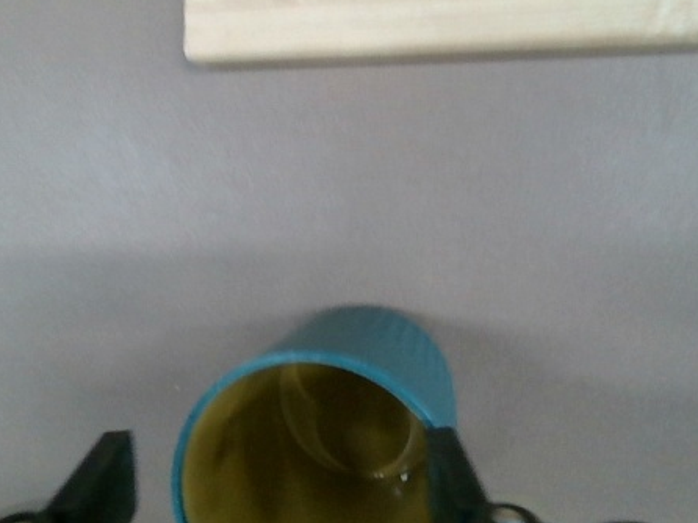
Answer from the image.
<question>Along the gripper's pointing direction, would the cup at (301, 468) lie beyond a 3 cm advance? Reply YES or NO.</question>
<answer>YES</answer>
